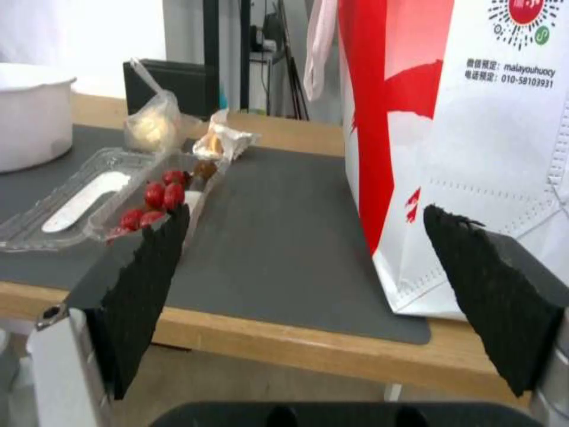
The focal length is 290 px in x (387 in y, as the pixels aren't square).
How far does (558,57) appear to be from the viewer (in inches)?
7.41

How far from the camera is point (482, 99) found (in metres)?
0.200

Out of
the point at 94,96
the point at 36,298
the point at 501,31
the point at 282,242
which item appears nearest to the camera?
the point at 501,31

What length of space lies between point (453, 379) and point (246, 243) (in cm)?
22.2

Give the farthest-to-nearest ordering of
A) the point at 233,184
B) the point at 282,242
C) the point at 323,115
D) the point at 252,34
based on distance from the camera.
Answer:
the point at 323,115 → the point at 252,34 → the point at 233,184 → the point at 282,242

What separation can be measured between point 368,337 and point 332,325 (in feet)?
0.104

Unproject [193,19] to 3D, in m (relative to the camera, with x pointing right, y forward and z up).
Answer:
(-0.299, 0.955, 0.485)

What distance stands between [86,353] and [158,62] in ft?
2.543

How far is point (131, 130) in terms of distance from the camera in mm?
497

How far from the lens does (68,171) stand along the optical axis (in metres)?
0.423

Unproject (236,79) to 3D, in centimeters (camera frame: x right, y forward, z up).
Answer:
(-24.9, 151.6, 52.9)

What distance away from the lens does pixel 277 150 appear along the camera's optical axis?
583 millimetres

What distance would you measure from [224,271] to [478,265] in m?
0.238

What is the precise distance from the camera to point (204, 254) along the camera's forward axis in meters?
0.311

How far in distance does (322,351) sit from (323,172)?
0.312 metres

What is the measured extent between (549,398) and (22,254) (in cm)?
38.1

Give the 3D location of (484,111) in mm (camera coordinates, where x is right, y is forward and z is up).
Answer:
(143, 202, 54)

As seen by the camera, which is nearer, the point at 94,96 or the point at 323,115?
the point at 94,96

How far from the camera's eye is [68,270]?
270 millimetres

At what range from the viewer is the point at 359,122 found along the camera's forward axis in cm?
27.6

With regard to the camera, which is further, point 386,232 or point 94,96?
point 94,96

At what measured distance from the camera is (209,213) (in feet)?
1.218

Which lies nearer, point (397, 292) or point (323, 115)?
point (397, 292)
